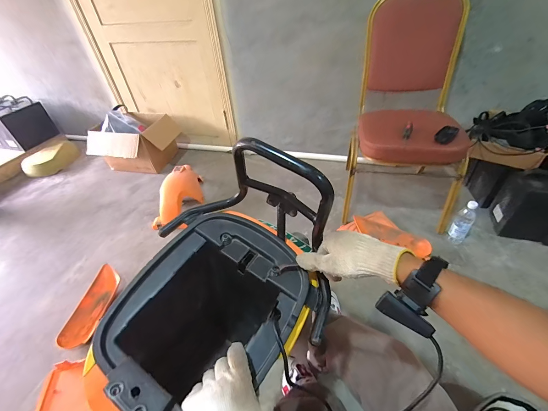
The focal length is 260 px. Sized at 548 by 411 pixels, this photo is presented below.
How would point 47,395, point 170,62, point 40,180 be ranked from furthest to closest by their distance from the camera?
point 40,180 > point 170,62 > point 47,395

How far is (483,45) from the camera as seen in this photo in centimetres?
114.4

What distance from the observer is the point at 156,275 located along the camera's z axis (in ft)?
1.46

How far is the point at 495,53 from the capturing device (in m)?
1.15

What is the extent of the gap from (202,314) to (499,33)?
1559 mm

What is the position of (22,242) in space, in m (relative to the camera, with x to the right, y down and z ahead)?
(-1.376, 0.204, 1.425)

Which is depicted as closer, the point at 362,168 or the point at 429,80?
the point at 429,80

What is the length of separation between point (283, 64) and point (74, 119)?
6.170ft

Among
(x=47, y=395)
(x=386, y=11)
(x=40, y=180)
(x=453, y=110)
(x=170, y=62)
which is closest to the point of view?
(x=47, y=395)

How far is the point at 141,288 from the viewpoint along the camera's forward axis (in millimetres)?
429

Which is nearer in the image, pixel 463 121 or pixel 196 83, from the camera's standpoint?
pixel 463 121

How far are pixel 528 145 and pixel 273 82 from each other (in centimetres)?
129.3

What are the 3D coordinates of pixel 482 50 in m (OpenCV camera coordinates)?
(0.925, -0.688, 1.158)

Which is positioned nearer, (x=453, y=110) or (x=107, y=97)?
(x=453, y=110)

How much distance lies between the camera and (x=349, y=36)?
4.150ft

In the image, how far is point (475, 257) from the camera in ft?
3.70

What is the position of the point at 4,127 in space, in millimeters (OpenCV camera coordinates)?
(-1877, -542, 1818)

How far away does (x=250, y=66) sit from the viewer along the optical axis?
1522 mm

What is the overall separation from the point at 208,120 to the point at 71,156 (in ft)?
3.83

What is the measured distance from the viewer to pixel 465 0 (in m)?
0.98

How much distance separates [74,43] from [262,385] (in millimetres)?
2234

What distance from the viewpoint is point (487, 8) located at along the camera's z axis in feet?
3.50

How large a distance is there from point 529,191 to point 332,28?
1.14m
